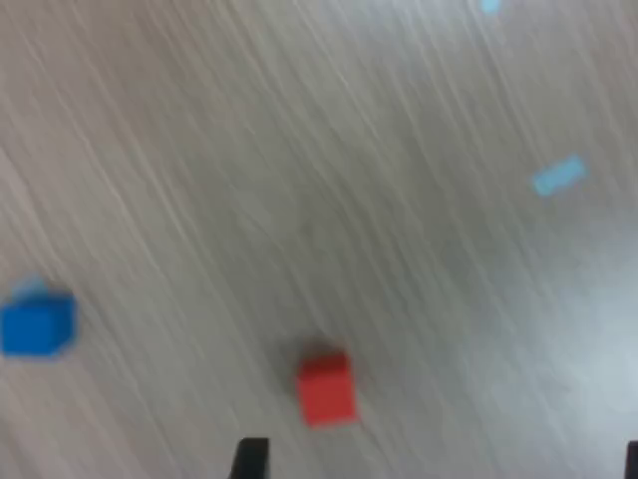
Shifting my gaze from the blue cube seen at <37, 322> to the red cube seen at <326, 386> in this shot, do my eyes move right or left? Return JSON. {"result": "right"}
Would denying that the red cube seen at <326, 386> is to the left of the blue cube seen at <37, 322> be a mistake? Return JSON. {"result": "no"}
